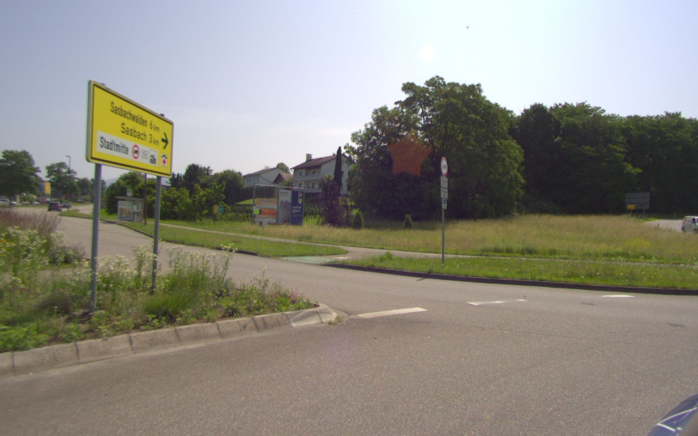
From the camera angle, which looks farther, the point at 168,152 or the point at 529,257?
the point at 529,257

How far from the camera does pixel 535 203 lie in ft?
253

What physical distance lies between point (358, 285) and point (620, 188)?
291 feet

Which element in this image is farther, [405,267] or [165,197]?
[165,197]

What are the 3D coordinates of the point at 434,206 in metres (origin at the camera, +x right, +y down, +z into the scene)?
(12.29, -1.54, 58.26)

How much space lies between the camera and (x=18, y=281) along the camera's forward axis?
19.9 ft

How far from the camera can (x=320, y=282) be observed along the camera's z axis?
935 centimetres

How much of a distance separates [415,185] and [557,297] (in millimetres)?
47957

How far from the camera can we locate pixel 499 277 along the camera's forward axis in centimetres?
1074

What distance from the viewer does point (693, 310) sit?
7545 mm

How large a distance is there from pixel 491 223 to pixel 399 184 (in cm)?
1486

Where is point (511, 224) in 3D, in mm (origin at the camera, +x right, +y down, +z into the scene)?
(16005, 610, 40260)

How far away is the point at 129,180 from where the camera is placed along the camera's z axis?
6811 cm

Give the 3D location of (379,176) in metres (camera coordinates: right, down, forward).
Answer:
(4.44, -5.62, 58.02)

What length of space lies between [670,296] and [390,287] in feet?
20.7

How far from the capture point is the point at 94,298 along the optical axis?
19.7 feet

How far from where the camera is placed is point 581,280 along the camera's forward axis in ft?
34.0

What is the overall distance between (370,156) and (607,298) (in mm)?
49640

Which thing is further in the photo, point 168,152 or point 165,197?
point 165,197

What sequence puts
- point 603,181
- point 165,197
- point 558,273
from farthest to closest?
point 603,181 > point 165,197 > point 558,273

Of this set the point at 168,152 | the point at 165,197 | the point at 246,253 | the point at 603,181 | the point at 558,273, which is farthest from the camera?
the point at 603,181

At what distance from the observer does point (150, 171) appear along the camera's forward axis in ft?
21.9

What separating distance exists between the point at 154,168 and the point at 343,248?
1236 centimetres
